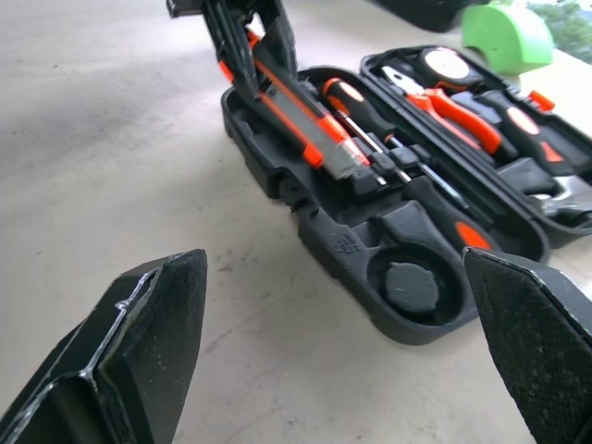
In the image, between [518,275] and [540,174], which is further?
[540,174]

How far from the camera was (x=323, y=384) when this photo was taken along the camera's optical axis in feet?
0.631

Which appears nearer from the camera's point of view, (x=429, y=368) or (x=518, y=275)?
(x=518, y=275)

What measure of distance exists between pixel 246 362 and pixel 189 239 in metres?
0.088

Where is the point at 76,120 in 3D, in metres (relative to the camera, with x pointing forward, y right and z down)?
(0.290, -0.172, -0.083)

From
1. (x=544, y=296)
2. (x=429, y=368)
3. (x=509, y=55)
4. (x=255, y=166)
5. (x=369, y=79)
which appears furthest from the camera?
(x=509, y=55)

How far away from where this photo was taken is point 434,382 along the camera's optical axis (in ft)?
0.655

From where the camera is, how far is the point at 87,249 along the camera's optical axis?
222mm

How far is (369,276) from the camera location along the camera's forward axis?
0.219m

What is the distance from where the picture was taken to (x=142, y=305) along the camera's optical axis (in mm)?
66

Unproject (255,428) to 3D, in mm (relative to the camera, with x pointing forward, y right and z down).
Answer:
(176, -17, 100)

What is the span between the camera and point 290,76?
24.5 centimetres

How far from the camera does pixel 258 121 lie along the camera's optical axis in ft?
0.929

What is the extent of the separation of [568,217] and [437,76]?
0.574 ft

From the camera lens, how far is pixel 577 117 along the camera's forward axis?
1.286ft

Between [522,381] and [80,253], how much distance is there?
228mm

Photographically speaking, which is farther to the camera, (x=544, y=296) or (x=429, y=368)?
(x=429, y=368)

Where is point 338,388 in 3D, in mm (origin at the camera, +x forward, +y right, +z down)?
(192, 25, 87)

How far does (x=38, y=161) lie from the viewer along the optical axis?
259mm

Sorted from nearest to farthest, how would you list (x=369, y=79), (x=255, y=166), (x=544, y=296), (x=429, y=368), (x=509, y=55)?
(x=544, y=296), (x=429, y=368), (x=255, y=166), (x=369, y=79), (x=509, y=55)

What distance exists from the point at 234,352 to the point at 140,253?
0.086 meters

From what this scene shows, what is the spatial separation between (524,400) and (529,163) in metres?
0.285

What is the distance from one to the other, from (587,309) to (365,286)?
0.147m
